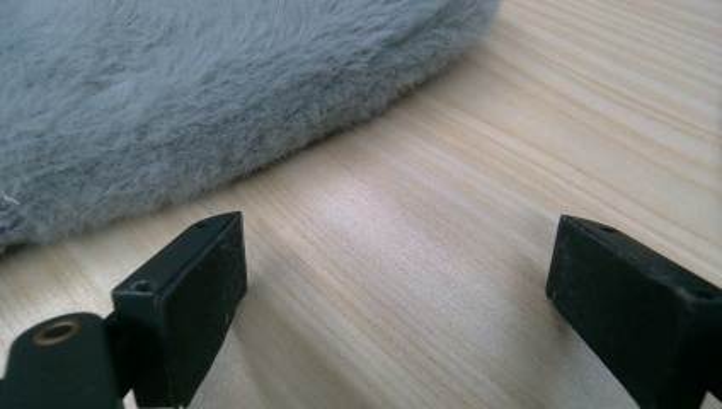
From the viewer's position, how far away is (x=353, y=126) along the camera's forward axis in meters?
0.131

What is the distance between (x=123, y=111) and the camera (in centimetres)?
10.9

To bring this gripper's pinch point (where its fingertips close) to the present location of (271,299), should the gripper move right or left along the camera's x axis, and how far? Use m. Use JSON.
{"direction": "left", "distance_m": 0.033}

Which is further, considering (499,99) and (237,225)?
(499,99)

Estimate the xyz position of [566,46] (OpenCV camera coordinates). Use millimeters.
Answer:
(84, -64, 150)

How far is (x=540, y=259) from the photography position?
107 millimetres

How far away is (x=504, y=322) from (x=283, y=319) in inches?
2.33

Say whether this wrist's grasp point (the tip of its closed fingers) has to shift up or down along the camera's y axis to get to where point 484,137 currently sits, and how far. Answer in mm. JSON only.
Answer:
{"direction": "up", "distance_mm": 30}

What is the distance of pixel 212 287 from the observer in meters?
0.071

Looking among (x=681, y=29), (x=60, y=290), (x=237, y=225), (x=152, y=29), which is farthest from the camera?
(x=681, y=29)

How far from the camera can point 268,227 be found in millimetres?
113

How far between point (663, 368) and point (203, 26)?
0.500 feet

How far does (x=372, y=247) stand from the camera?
11.0 cm

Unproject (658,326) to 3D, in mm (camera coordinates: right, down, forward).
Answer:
(49, 20, 60)

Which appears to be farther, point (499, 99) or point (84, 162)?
point (499, 99)

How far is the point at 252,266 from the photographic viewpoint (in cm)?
10.7

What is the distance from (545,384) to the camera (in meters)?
0.091

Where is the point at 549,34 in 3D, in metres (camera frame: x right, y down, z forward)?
(0.079, -0.071, 0.153)

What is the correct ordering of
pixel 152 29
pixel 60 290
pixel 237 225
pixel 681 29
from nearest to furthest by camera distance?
pixel 237 225, pixel 60 290, pixel 152 29, pixel 681 29

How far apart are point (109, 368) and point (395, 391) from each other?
6.6 cm

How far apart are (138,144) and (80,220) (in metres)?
0.030

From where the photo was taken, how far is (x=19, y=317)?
0.101 meters

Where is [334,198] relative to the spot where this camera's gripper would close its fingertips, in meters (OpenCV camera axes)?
(-0.017, -0.008, 0.005)

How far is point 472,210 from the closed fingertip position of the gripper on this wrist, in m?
0.027

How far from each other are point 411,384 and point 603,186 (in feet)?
0.285

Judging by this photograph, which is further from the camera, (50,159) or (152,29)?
(152,29)
